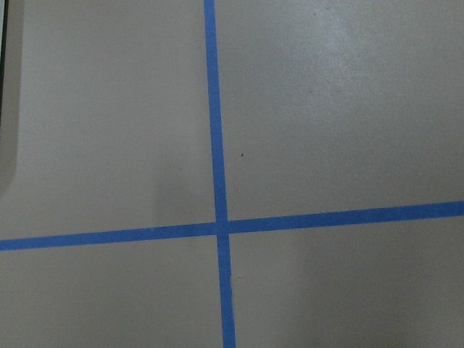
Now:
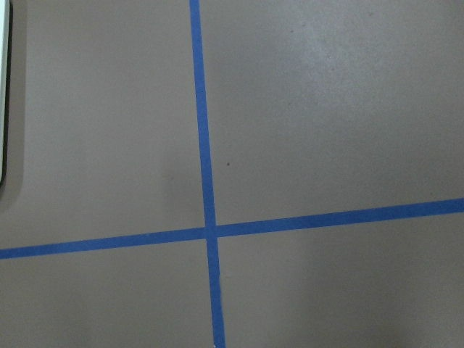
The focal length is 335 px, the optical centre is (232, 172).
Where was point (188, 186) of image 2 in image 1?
[198, 178]
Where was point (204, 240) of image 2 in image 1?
[215, 236]
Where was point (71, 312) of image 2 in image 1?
[66, 312]
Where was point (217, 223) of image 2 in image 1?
[229, 218]
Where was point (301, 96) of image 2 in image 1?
[323, 84]
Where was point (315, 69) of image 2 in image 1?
[338, 56]
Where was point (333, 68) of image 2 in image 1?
[358, 55]
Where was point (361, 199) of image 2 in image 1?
[387, 195]
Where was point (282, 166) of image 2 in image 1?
[301, 158]
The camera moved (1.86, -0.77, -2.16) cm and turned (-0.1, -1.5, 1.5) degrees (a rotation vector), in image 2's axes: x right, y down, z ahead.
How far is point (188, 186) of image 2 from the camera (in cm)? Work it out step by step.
In image 1: (198, 178)
Lens distortion: small
Without the rotation = (198, 178) rotated by (0.1, 1.5, -1.5) degrees = (207, 178)
Shift in x = 207 − 188 = 19 px
Pixels from centre = 207 − 232 = -25 px
Depth = (focal length × move right − pixels from centre × move ahead) ÷ shift = (335 × 1.86 − (-25) × (-2.16)) ÷ 19 = (623.1 − 54) ÷ 19 = 569.1 ÷ 19 = 30.0 cm
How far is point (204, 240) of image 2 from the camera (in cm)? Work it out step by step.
In image 1: (215, 236)
Lens distortion: small
Without the rotation = (215, 236) rotated by (0.1, 1.5, -1.5) degrees = (225, 236)
Shift in x = 225 − 204 = 21 px
Pixels from centre = 225 − 232 = -7 px
Depth = (focal length × move right − pixels from centre × move ahead) ÷ shift = (335 × 1.86 − (-7) × (-2.16)) ÷ 21 = (623.1 − 15.12) ÷ 21 = 607.98 ÷ 21 = 29.0 cm
